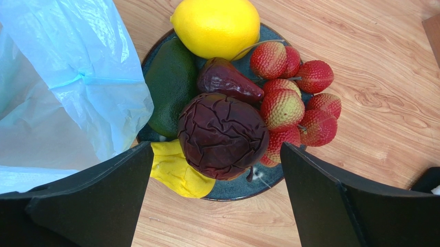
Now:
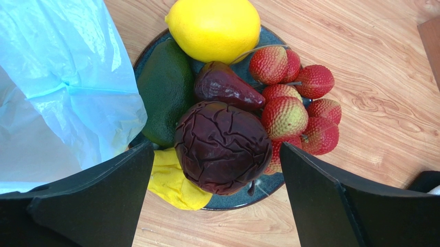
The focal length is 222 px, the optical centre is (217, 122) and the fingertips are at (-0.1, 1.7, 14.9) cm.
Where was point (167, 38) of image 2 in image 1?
[173, 37]
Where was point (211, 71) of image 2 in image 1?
[212, 66]
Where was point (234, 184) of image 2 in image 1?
[232, 169]
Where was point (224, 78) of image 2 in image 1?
[225, 72]
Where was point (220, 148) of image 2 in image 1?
[219, 134]
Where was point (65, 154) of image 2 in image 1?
[82, 143]
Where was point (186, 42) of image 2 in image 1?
[189, 39]
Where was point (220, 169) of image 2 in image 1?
[219, 154]
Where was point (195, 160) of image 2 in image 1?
[196, 146]
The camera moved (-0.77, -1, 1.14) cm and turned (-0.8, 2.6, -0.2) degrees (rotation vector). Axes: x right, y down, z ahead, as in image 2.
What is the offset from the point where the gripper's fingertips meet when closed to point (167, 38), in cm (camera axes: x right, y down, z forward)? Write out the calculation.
Match in image 1: (173, 37)
Lens distortion: small
Corrected for the turn = (173, 37) rotated by (0.8, -2.6, 0.2) degrees = (162, 32)
Shift in y = 32 - 38 = -6 px, too small to triangulate
Depth ≈ 22.0 cm
Right of the camera = (x - centre x) × depth / focal length = (167 - 217) × 22.0 / 222 = -5.0 cm
Down from the camera = (y - centre y) × depth / focal length = (38 - 122) × 22.0 / 222 = -8.3 cm
Offset = (right, down, depth) - fingertips = (-5.0, -8.3, 22.0) - (-0.1, 1.7, 14.9) = (-4.9, -10.0, 7.1) cm
Between the fingers? no
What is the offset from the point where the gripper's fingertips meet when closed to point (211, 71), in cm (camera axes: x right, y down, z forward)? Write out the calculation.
Match in image 1: (212, 66)
Lens distortion: small
Corrected for the turn = (212, 66) rotated by (0.8, -2.6, 0.2) degrees = (202, 63)
Shift in x = 202 - 211 = -9 px, too small to triangulate
Depth ≈ 18.6 cm
Right of the camera = (x - centre x) × depth / focal length = (211 - 217) × 18.6 / 222 = -0.5 cm
Down from the camera = (y - centre y) × depth / focal length = (71 - 122) × 18.6 / 222 = -4.3 cm
Offset = (right, down, depth) - fingertips = (-0.5, -4.3, 18.6) - (-0.1, 1.7, 14.9) = (-0.4, -6.0, 3.7) cm
Between the fingers? no
